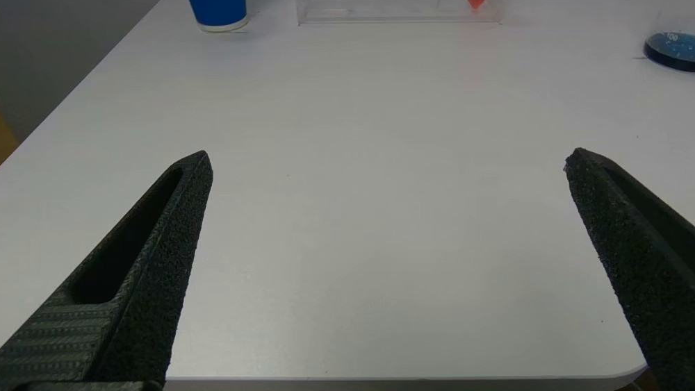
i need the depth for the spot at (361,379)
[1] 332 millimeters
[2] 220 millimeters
[2]
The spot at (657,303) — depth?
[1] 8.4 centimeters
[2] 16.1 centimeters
[1]
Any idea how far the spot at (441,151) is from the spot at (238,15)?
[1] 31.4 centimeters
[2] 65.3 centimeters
[1]
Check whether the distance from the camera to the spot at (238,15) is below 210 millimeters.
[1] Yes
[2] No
[2]
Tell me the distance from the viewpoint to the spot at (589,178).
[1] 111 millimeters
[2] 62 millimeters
[1]
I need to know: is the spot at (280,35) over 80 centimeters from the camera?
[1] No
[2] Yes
[1]
